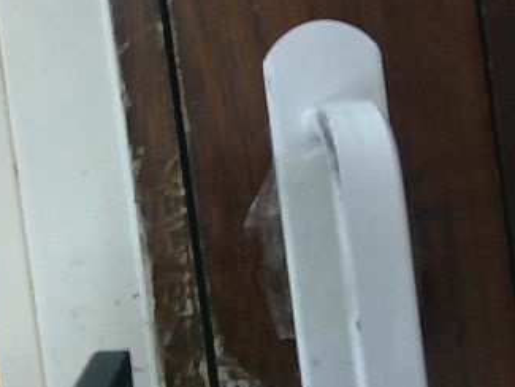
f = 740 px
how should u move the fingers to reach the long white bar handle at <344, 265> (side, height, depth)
left: 0.002 m / up: 0.020 m / back: 0.004 m
